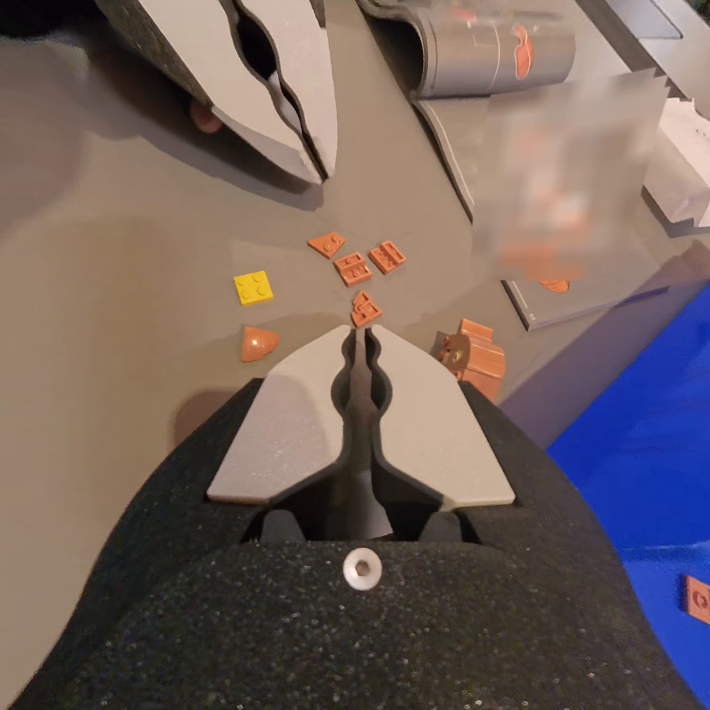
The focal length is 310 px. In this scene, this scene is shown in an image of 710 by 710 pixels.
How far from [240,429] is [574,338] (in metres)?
0.20

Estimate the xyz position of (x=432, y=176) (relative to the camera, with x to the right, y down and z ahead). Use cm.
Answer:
(5.4, -12.3, 21.5)

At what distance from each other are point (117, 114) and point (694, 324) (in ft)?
1.16

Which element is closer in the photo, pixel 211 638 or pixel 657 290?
pixel 211 638

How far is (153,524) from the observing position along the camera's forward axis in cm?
6.0

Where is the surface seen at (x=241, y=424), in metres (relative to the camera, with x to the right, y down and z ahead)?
(-0.029, 0.017, 0.080)

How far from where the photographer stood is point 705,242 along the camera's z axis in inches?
9.46

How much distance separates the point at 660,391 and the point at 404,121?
0.23m

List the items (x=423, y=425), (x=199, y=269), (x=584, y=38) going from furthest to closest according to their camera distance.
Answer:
(x=584, y=38) > (x=199, y=269) > (x=423, y=425)

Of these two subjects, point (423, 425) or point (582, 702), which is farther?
point (423, 425)

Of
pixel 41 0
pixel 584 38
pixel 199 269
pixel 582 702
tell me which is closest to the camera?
pixel 582 702

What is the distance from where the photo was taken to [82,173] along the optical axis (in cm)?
17.2

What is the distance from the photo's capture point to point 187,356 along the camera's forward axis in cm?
15.1

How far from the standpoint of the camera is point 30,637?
112 mm

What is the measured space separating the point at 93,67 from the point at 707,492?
339 millimetres

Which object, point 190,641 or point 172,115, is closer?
point 190,641

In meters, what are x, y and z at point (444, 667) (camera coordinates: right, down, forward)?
(0.012, 0.040, 0.041)

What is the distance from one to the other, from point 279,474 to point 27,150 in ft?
0.76

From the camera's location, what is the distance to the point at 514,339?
0.601 ft

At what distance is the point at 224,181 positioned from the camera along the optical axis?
0.609 feet

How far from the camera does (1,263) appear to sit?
0.15 meters

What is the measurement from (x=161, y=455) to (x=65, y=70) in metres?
0.24

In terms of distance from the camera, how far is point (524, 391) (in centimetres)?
17.4
